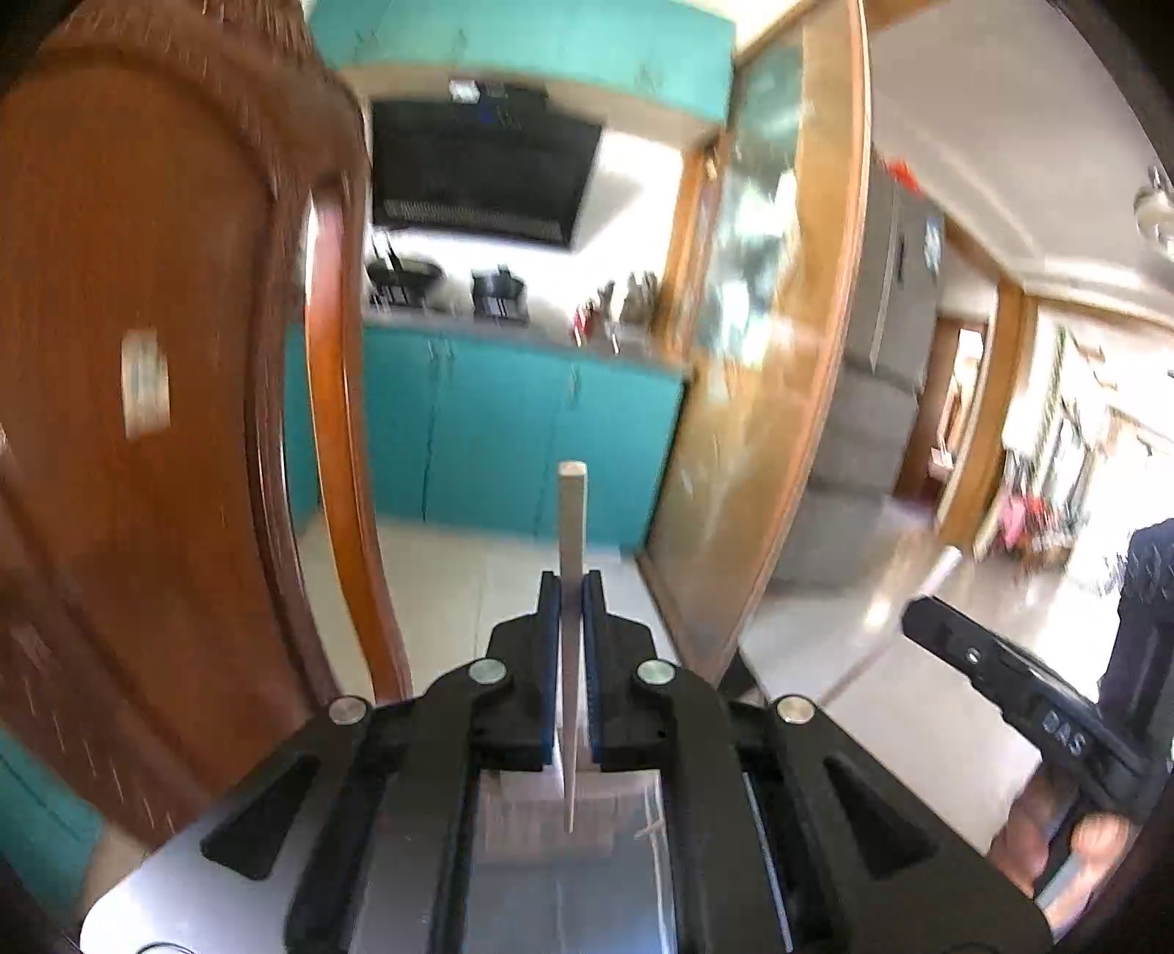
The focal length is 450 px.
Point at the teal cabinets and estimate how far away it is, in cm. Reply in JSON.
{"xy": [498, 433], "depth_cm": 151.4}
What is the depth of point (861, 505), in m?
1.61
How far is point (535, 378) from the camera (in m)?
1.47
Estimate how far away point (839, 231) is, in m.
0.77
